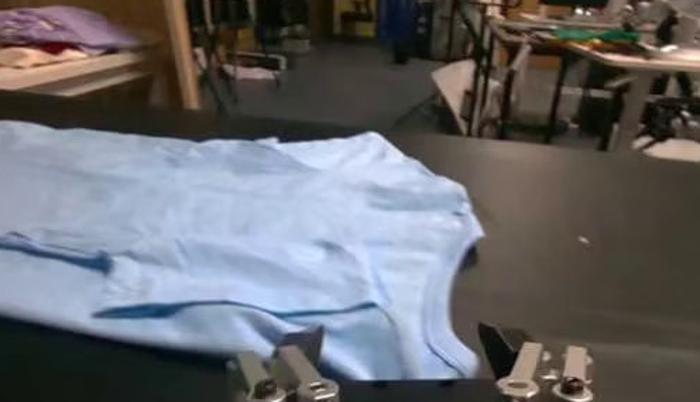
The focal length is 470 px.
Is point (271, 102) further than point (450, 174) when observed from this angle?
Yes

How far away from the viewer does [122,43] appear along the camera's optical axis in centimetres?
112.3

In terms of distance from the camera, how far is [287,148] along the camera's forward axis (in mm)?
522

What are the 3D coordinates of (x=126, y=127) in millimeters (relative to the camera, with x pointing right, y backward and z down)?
(-285, -619, -93)

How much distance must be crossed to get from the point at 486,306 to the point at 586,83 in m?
3.768

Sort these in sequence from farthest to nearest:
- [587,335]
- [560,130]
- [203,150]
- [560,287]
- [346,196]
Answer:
[560,130], [203,150], [346,196], [560,287], [587,335]

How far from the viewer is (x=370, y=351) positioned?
26.8 cm

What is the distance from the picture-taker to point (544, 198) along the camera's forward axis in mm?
450

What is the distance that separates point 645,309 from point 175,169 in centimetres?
42.7

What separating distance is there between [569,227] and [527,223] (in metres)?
0.037

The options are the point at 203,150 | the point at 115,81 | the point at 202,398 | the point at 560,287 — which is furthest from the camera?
the point at 115,81

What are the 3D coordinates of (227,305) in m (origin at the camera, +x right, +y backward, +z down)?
(-0.072, -0.278, 0.062)

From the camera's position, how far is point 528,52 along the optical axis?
6.423 ft

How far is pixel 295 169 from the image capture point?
48.4 cm

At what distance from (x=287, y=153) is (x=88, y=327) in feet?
0.912

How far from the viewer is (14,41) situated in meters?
0.944

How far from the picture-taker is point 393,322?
27.5 centimetres

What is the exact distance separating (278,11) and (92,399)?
546.8 cm

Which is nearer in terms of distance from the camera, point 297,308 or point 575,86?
point 297,308

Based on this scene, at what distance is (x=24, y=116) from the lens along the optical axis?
2.147ft

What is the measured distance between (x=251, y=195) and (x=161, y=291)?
148 mm

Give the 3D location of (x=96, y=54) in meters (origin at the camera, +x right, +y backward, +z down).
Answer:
(-0.555, -1.076, -0.321)
